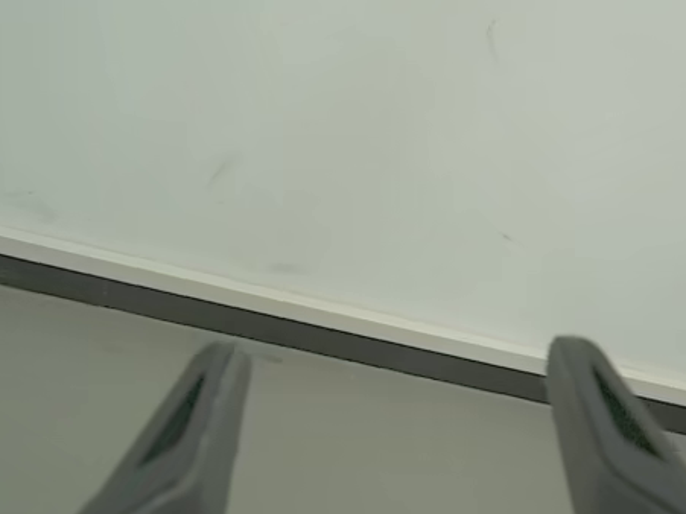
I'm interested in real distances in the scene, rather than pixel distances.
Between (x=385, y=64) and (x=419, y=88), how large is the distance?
36 millimetres

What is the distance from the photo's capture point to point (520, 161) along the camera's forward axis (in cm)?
67.5

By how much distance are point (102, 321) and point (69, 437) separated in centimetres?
15.8

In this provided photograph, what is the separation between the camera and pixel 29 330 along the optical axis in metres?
0.759

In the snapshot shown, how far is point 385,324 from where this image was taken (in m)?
0.779

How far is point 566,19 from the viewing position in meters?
0.604

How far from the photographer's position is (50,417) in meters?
0.676

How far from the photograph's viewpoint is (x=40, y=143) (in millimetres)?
710

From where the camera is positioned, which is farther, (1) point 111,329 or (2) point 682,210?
(1) point 111,329

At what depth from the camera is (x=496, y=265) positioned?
2.424 ft

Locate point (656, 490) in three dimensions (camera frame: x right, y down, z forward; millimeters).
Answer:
(33, 24, 75)

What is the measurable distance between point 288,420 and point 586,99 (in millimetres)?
409

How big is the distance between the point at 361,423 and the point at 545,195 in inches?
11.43

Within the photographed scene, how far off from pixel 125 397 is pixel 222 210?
0.202 meters

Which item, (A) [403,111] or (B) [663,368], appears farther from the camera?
(B) [663,368]

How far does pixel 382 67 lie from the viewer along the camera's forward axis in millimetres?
640

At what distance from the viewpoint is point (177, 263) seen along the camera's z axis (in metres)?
0.769

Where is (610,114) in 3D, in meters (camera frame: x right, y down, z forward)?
(0.233, -0.124, 0.643)

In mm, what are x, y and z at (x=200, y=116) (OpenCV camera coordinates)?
(-127, -125, 679)

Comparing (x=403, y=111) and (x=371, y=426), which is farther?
(x=371, y=426)

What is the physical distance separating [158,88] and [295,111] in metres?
0.121
